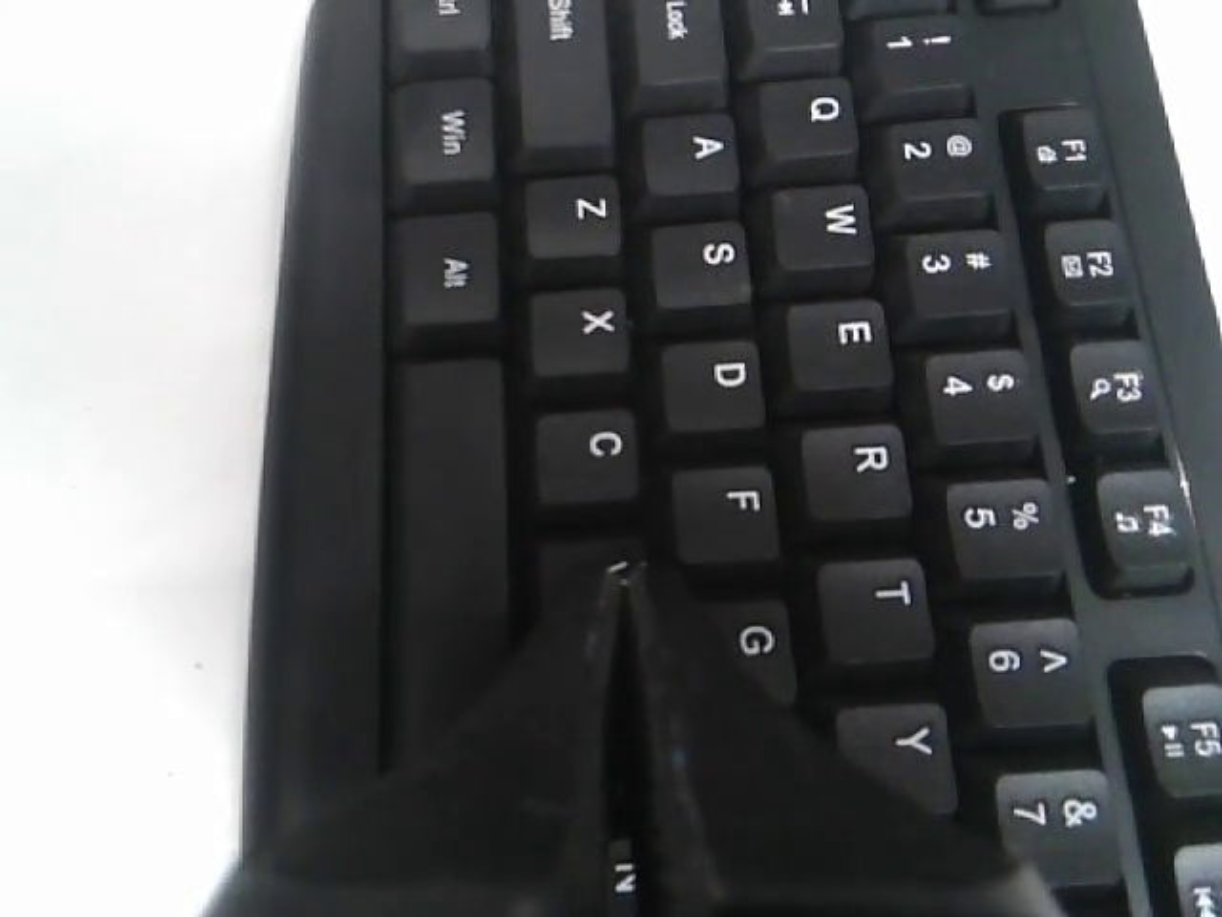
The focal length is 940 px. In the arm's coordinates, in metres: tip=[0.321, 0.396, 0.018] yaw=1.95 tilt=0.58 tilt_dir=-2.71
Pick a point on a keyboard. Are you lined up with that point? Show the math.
Keyboard: pixel (726, 375)
Spot straight below the gripper: (621, 682)
Gap right in the image ≈ 0.015 m
Gap up in the image ≈ 0.043 m
Image right, in the arm's axes = (cos(yaw), sin(yaw)) = (cos(1.95), sin(1.95)) = (-0.370, 0.929)
Image up, in the arm's axes = (-sin(yaw), cos(yaw)) = (-0.929, -0.370)
Move = gap right × image right + gap up × image up = 0.015 × (-0.370, 0.929) + 0.043 × (-0.929, -0.370) = (-0.045, -0.002) m
New position = tip + move = (0.321, 0.396) + (-0.045, -0.002) = (0.276, 0.394) m
Distance to move = √((-0.045)² + (-0.002)²) = 0.045 m
Lined up (within 0.02 m)? 0.045 ≥ 0.02, so no
